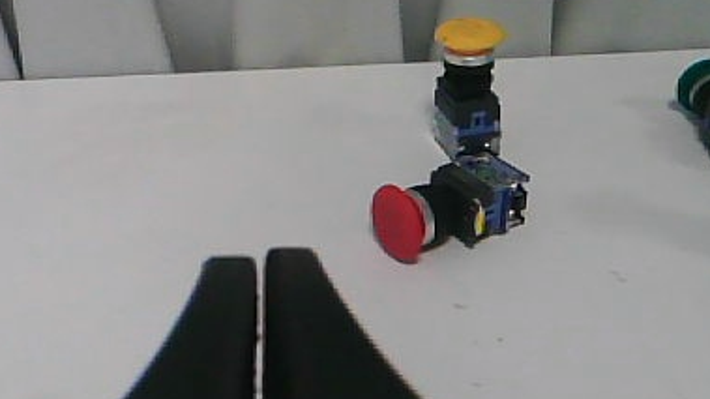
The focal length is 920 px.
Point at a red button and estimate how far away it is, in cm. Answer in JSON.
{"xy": [398, 216], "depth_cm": 45.2}
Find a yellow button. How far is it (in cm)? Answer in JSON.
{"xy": [463, 34], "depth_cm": 52.3}
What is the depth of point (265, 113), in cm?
62.0
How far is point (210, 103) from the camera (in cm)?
63.7
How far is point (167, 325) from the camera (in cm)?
43.3
